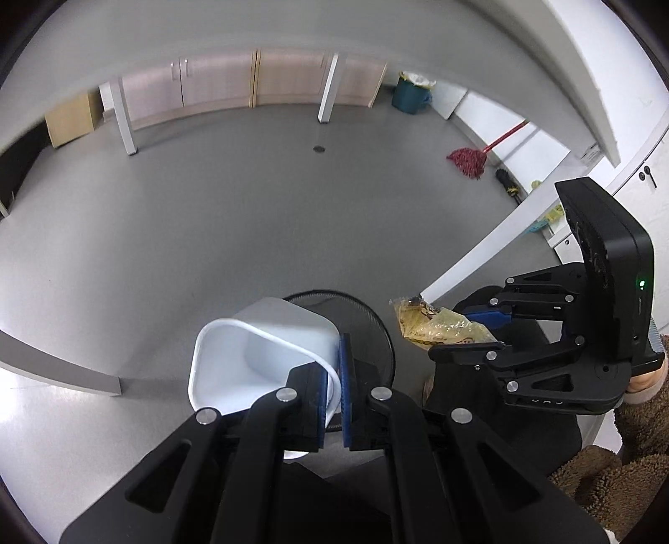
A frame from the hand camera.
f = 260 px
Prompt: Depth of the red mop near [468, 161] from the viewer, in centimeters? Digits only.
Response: 135.0

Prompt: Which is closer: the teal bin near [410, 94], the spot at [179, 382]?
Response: spot at [179, 382]

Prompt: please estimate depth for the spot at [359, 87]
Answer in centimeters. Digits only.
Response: 128.0

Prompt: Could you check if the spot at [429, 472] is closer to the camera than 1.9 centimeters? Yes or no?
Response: No

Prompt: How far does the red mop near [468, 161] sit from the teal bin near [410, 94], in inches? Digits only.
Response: 24.7

